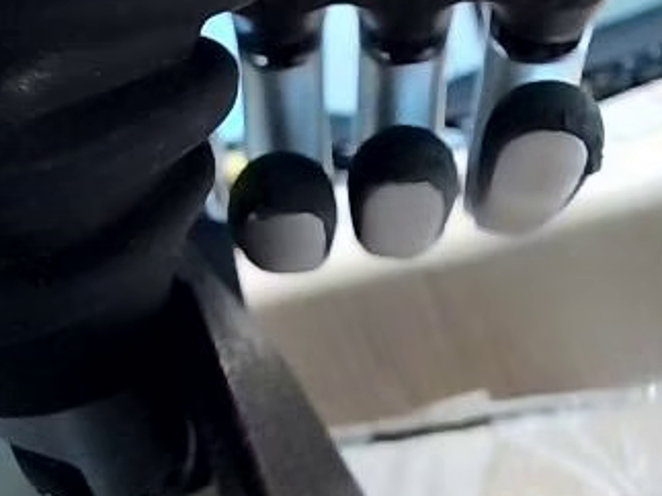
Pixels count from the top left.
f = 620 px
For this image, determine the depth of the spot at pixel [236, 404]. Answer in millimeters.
66 mm
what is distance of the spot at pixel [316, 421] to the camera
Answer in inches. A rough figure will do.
3 in
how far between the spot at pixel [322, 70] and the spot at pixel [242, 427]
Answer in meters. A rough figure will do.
0.07 m
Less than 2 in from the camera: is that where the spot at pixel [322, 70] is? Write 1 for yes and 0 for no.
0
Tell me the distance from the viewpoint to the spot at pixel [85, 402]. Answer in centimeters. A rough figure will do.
7 cm
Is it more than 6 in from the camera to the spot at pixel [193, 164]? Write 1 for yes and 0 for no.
0
